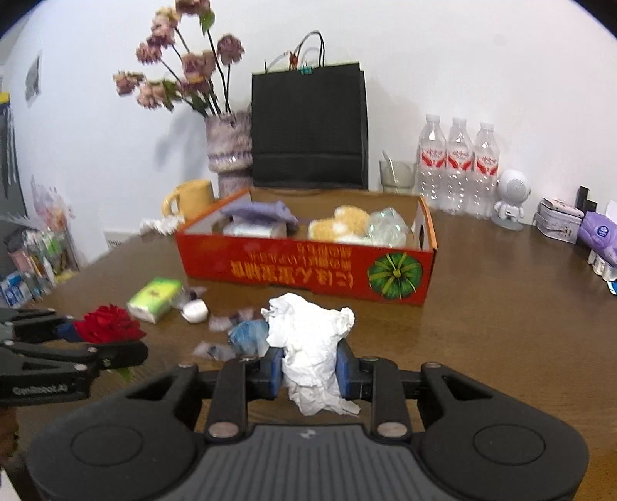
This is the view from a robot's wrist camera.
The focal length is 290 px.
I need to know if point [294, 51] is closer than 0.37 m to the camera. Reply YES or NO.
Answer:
NO
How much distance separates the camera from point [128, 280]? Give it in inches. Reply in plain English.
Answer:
The z-distance from the camera to point [128, 280] is 15.6 in.
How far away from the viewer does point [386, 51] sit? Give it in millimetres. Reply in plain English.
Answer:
Along the camera's viewing axis, point [386, 51] is 484 mm out.
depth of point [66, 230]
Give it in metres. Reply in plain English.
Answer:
Point [66, 230] sits 1.297 m from the camera.
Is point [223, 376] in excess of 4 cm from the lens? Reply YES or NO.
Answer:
YES
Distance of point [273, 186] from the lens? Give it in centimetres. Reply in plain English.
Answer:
In camera coordinates, point [273, 186] has a depth of 62.6 cm.
